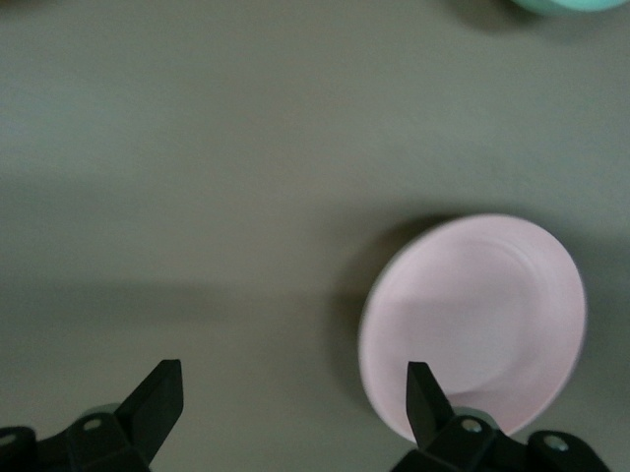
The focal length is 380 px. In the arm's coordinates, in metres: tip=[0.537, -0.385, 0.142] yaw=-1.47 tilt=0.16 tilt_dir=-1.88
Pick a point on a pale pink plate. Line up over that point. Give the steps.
Pale pink plate: at (479, 300)
Spot straight below the gripper: (277, 290)
Offset right in the image ≈ 0.162 m
Offset up in the image ≈ -0.012 m
Image right, in the arm's axes = (cos(yaw), sin(yaw)) = (cos(-1.47), sin(-1.47)) = (0.101, -0.995)
Image up, in the arm's axes = (-sin(yaw), cos(yaw)) = (0.995, 0.101)
Move = offset right × image right + offset up × image up = 0.162 × (0.101, -0.995) + (-0.012) × (0.995, 0.101) = (0.004, -0.162) m
Goal = tip + move = (0.537, -0.385) + (0.004, -0.162) = (0.541, -0.547) m
Distance to move = √(0.004² + (-0.162)²) = 0.162 m
Already lined up (within 0.02 m)? 0.162 ≥ 0.02, so no
